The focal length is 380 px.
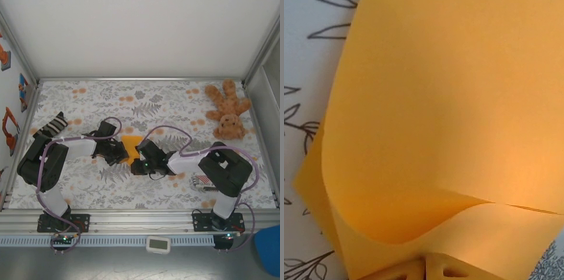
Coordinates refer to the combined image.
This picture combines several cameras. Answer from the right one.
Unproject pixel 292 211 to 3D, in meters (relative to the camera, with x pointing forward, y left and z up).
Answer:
(0.062, 0.022, -0.012)

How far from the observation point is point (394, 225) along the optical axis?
0.077 m

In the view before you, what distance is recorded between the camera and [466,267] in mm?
83

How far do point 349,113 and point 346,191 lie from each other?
0.59 inches

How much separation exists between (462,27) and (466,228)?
0.051m

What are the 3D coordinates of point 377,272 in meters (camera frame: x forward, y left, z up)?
(0.081, 0.010, -0.028)

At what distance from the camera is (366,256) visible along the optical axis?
0.076 m

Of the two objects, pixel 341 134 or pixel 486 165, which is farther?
pixel 486 165

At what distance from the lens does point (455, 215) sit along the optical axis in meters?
0.088

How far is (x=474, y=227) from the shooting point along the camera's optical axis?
9.5 cm

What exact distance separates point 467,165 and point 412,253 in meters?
0.024

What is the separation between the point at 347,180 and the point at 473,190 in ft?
0.110

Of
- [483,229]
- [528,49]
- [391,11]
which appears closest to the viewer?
[391,11]

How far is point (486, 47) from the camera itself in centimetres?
6.8

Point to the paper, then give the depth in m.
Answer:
(515, 66), 0.075 m

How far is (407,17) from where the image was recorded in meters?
0.056

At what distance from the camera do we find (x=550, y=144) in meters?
0.098
